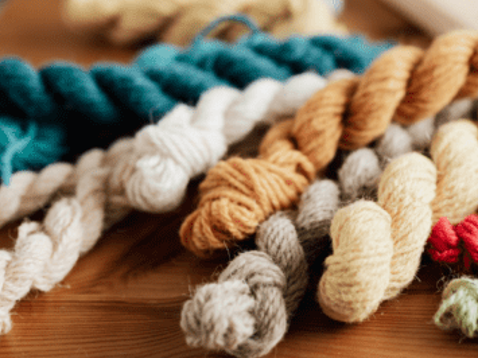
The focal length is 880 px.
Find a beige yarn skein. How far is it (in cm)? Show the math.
Position in the image: (189, 11)
Edge pixels: (62, 8), (334, 16)
Span in pixels = sqrt((334 - 62)**2 + (16 - 8)**2) = 272 px
Real span ~ 13.2 cm
Distance from the camera = focal length * real span / span in pixels = 880 * 13.2 / 272 = 42.7 cm
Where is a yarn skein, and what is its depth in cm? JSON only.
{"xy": [90, 102], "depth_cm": 34.4}
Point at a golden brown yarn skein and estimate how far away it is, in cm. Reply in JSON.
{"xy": [356, 124], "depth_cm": 32.8}
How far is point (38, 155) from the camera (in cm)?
34.5
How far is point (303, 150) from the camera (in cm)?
32.5
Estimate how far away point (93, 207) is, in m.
0.326
